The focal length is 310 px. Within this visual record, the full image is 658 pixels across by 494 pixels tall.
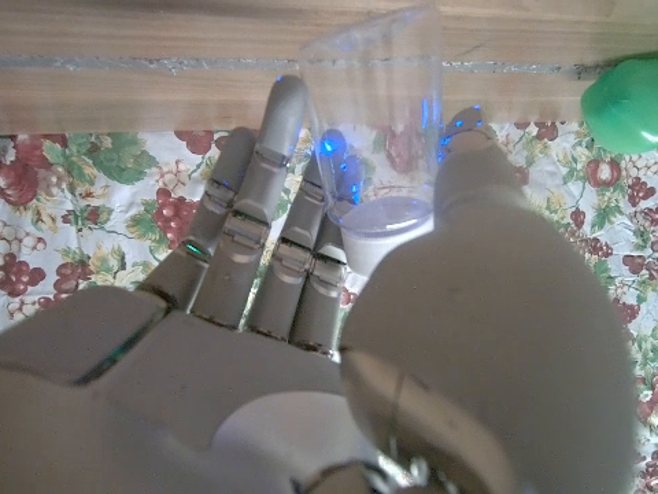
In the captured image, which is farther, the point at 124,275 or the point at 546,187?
the point at 546,187

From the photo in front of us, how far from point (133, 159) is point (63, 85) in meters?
0.21

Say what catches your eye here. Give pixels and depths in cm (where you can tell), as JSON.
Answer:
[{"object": "bottle", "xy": [370, 110]}, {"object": "ball", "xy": [643, 103], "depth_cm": 27.1}]

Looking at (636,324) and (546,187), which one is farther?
(636,324)

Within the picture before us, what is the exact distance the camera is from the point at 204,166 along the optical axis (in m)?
0.45

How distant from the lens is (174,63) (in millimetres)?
201

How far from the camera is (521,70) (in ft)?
0.92

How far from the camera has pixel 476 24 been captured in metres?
0.19

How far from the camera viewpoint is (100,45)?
6.66 inches

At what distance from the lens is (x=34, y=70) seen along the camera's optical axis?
0.627ft

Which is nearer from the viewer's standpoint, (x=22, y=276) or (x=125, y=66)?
(x=125, y=66)

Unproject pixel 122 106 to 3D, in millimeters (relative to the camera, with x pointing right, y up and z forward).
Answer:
(-201, 126, 287)

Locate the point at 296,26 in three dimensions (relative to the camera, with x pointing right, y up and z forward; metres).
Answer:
(-0.018, 0.110, 0.170)

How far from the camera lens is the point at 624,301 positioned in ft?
2.38

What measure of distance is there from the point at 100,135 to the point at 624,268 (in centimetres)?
102.0

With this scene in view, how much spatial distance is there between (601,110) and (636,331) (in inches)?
27.46

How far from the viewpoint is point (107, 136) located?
0.41m

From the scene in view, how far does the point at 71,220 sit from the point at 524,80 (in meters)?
0.58
